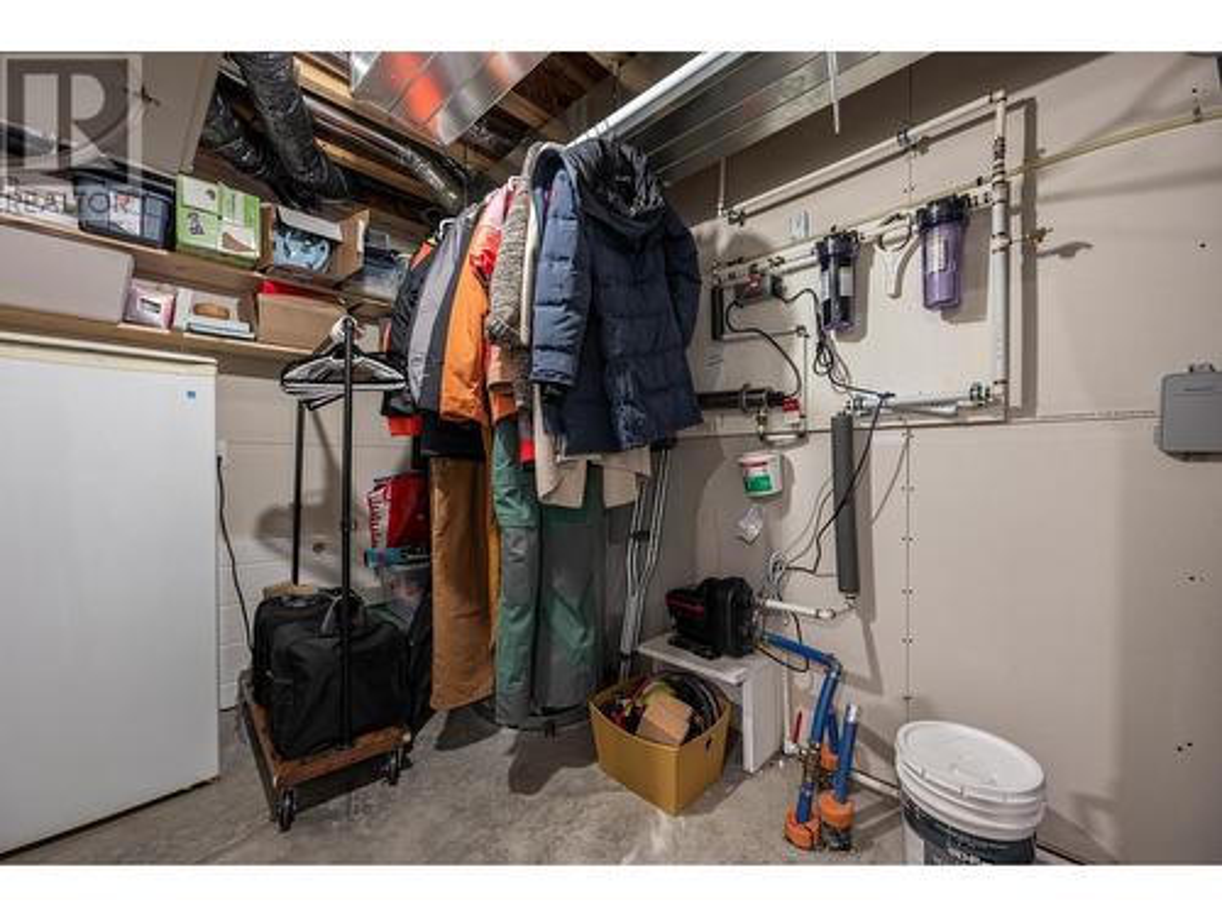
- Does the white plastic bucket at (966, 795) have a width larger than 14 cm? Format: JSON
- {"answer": true}
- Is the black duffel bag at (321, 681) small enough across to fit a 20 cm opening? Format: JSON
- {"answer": false}
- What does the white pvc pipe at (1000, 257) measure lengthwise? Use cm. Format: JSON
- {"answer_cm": 75}
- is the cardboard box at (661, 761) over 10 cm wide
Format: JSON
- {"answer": true}
